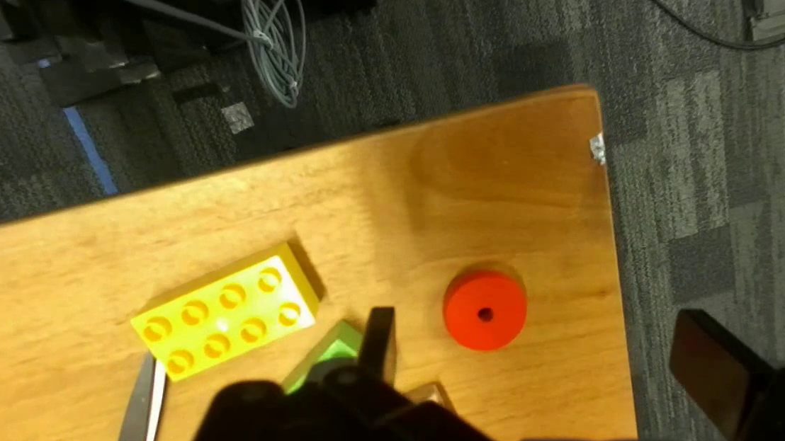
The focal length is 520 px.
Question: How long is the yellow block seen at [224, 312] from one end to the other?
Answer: 67 millimetres end to end.

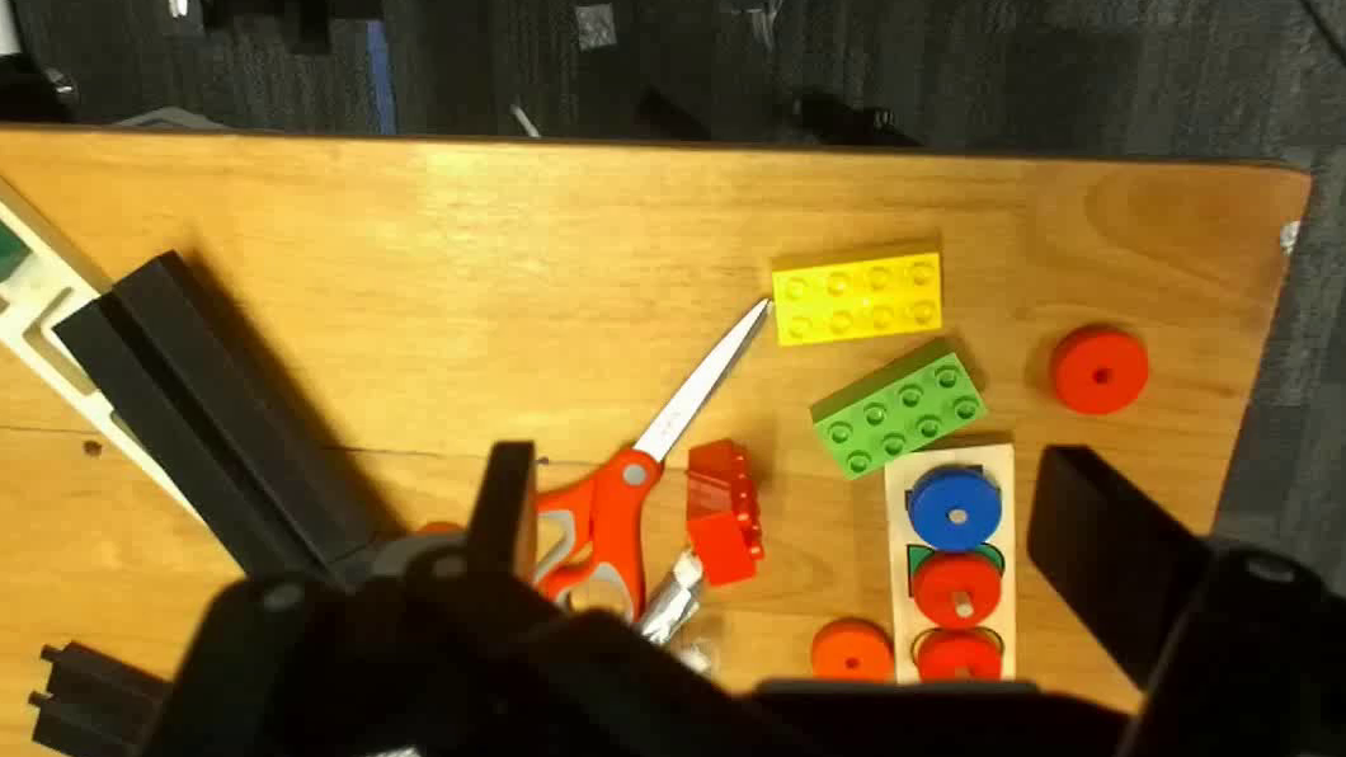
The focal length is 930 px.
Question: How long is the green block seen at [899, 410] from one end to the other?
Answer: 66 millimetres end to end.

